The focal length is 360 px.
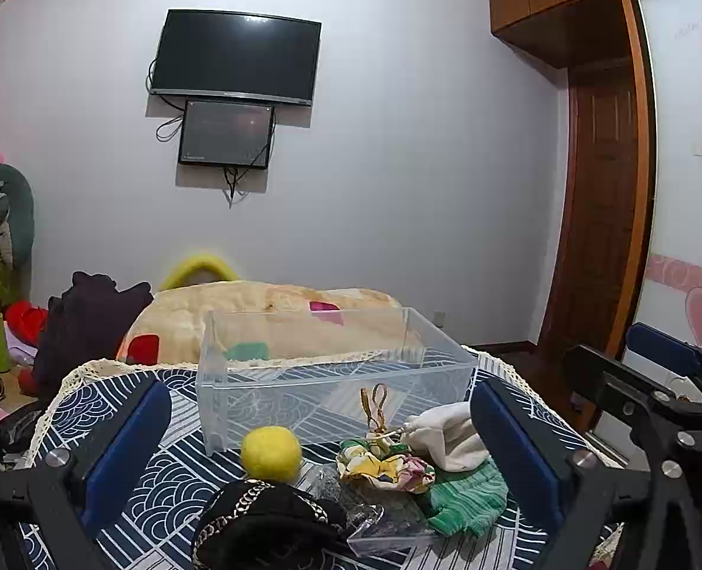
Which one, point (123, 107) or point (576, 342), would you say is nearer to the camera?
point (123, 107)

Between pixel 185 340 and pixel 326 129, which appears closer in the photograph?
pixel 185 340

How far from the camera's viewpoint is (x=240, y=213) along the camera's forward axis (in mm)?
1535

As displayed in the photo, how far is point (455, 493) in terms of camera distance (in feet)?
0.717

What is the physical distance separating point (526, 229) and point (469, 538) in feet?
7.283

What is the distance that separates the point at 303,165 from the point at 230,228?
17.25 inches

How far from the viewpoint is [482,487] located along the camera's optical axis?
220mm

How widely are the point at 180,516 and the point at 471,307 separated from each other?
2.077 m

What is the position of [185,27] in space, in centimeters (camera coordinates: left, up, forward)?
(70.0, 113.2, 115.9)

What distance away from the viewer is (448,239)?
1.918 m

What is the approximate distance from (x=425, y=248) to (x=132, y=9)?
1944mm

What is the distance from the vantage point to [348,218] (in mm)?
1704

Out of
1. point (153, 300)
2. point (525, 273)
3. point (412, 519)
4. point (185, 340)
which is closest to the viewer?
point (412, 519)

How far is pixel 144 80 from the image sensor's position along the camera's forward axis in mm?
1221

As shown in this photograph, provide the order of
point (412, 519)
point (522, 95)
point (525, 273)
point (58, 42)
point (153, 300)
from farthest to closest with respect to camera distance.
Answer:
1. point (525, 273)
2. point (522, 95)
3. point (58, 42)
4. point (153, 300)
5. point (412, 519)

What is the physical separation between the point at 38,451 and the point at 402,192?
175.1 centimetres

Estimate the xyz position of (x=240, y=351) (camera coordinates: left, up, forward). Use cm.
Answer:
(13.0, -8.0, 41.2)

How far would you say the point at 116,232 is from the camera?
1362 millimetres

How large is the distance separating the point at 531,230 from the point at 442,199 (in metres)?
0.740

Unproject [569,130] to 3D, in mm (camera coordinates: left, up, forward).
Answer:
(-1486, 1009, 1937)

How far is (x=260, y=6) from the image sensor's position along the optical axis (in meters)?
1.290

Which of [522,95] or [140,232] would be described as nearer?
[140,232]

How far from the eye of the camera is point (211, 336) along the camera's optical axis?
35.4 centimetres
